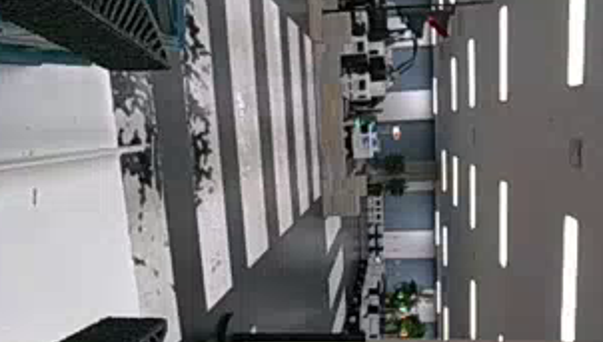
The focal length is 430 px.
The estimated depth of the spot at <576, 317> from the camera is 362.5 centimeters.
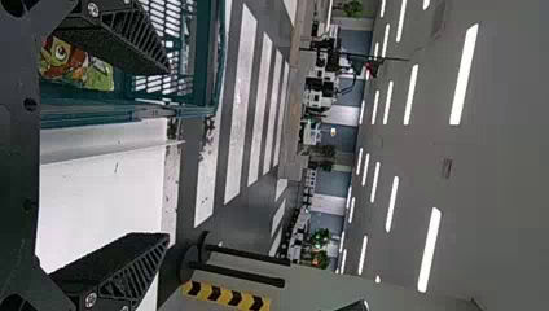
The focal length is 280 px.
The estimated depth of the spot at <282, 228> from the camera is 932.9 centimeters.
